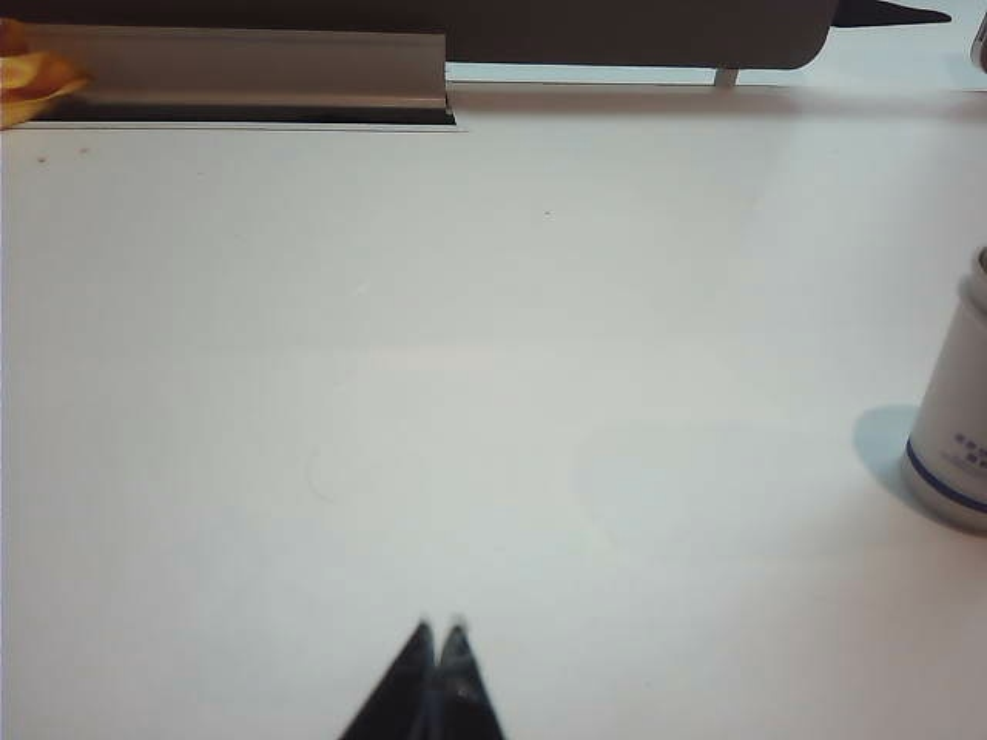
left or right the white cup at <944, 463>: right
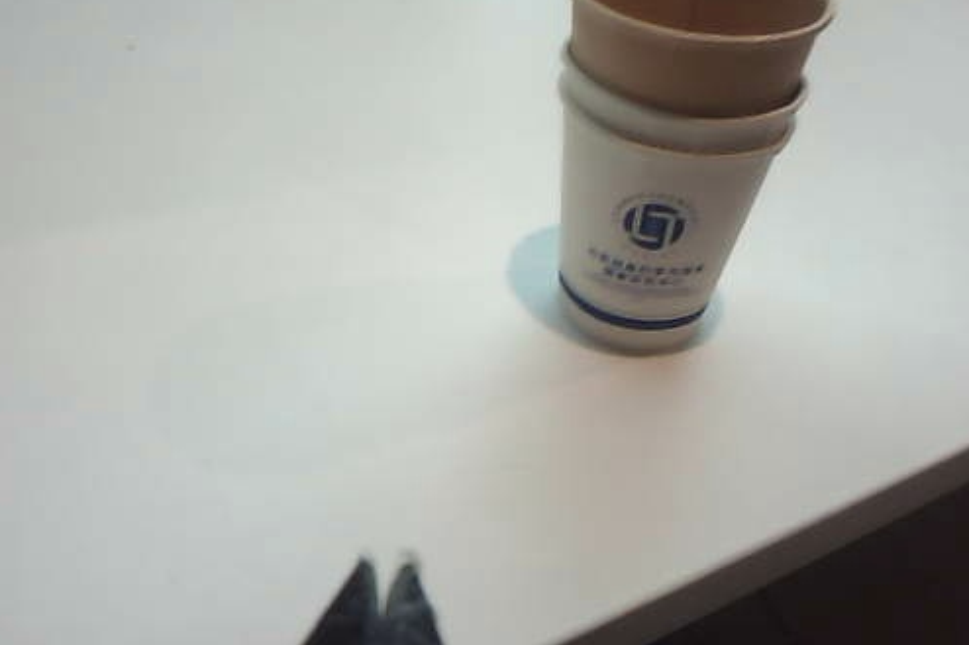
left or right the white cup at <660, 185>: right
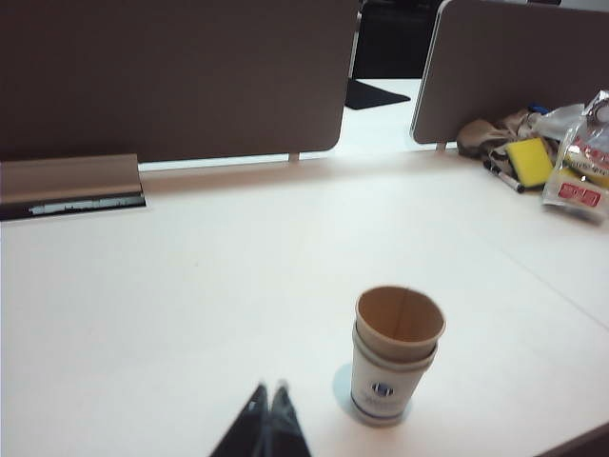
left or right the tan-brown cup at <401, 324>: right
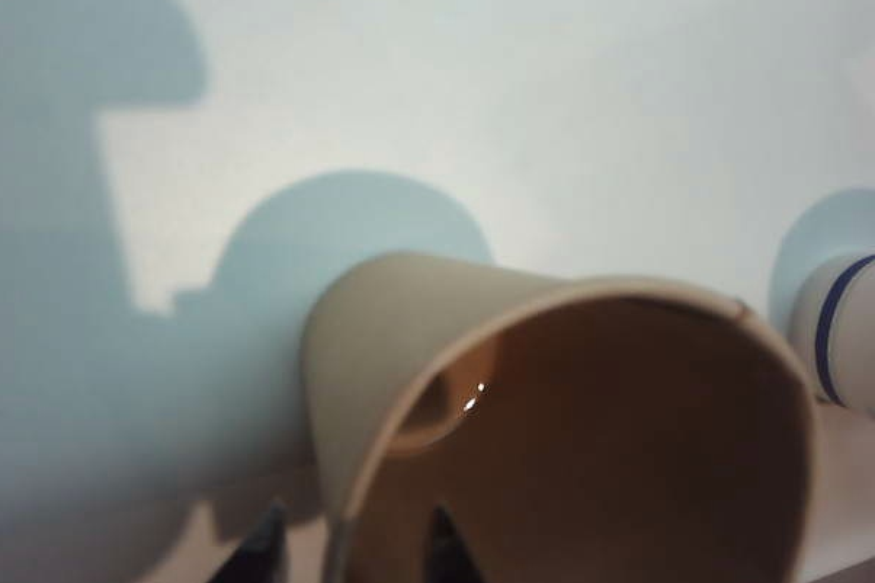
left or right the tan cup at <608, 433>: right
